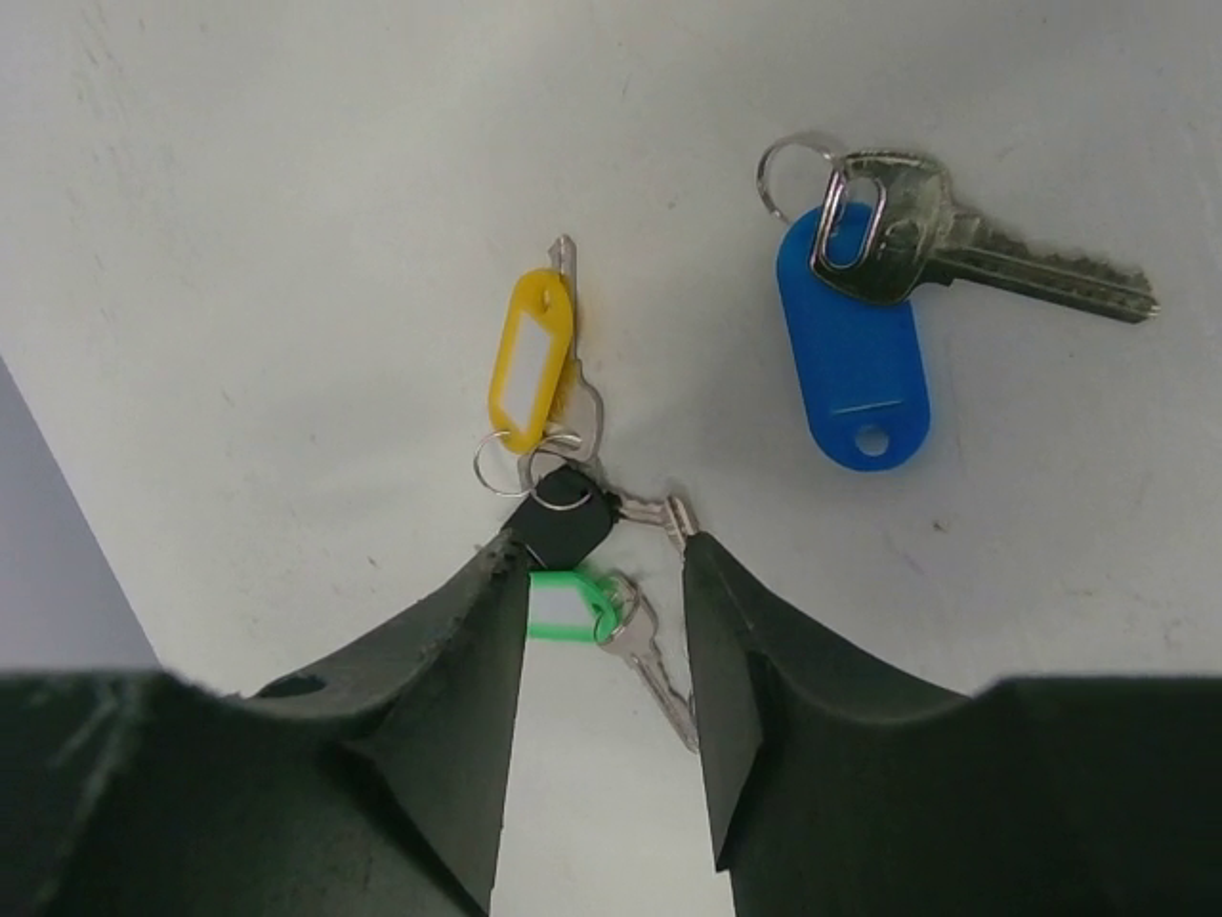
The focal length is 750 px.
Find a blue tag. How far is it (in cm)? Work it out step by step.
Pixel: (854, 348)
Edge pixels: (794, 351), (914, 325)
Apparent size = √((914 - 794)² + (351 - 325)²) = 123 px
Real size ≈ 2.1 cm
Distance = focal length × real size / apparent size = 750 × 2.1 / 123 = 12.8 cm
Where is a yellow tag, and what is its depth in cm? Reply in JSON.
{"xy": [537, 339], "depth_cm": 17.7}
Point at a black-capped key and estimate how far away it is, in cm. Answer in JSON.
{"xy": [558, 539], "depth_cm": 19.6}
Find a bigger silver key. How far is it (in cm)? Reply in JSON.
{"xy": [923, 239], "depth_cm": 12.1}
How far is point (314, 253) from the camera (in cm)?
22.4
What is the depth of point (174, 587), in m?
0.399
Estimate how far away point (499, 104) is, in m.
0.166
